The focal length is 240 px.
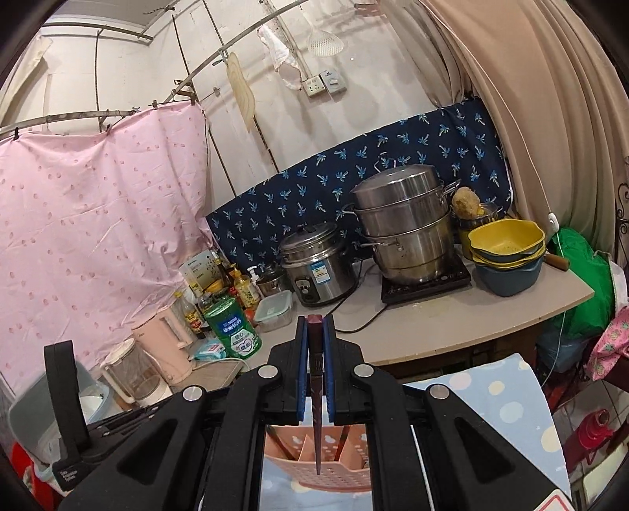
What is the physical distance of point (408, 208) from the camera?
23.20 inches

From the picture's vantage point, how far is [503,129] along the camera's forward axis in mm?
582

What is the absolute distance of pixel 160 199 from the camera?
3.091 ft

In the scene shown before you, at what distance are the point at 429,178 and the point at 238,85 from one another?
33.27 inches

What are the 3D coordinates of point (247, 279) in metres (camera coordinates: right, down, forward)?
(-0.323, 0.073, 1.109)

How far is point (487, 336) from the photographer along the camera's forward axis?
436 mm

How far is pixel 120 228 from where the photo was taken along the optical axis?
750 millimetres

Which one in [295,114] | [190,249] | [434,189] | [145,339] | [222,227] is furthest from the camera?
[222,227]

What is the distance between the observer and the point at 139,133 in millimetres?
803

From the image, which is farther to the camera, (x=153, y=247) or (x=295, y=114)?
(x=295, y=114)

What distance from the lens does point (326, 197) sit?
1013 mm

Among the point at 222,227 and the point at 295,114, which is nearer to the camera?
the point at 295,114

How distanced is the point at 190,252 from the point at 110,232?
0.475 meters

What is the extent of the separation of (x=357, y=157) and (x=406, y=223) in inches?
17.62

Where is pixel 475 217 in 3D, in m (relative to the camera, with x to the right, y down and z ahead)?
(0.523, -0.151, 0.665)

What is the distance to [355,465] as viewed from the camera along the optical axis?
0.935ft

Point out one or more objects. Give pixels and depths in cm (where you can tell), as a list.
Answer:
- pink slotted utensil holder [341, 476]
- blue polka-dot tablecloth [507, 405]
- dark red chopstick [316, 417]: 10.7 cm

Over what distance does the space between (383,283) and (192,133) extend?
3.917 feet
